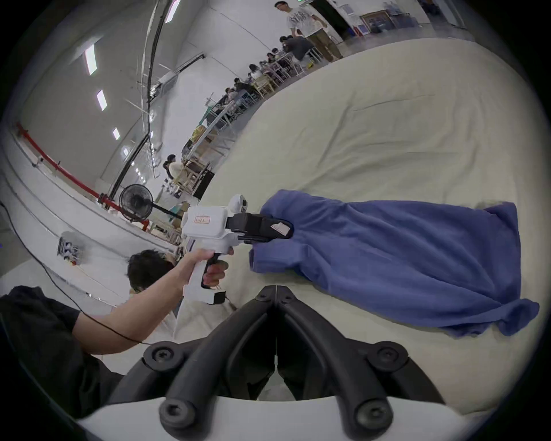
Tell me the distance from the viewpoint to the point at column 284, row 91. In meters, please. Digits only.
1.059
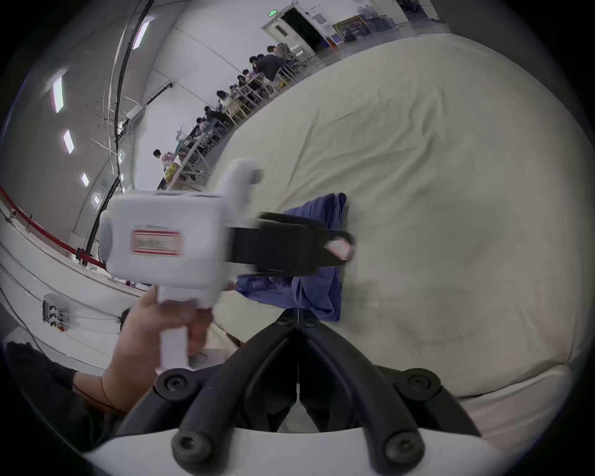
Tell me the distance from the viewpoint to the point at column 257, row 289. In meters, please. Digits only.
0.361
